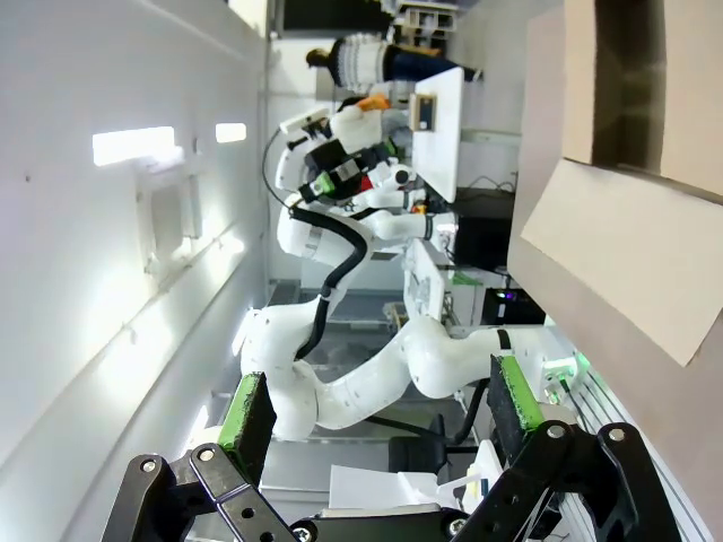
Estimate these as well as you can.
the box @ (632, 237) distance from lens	36 cm
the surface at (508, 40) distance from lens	269 cm
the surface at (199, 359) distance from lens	319 cm
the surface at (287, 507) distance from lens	288 cm
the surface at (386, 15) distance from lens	413 cm
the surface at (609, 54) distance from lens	43 cm
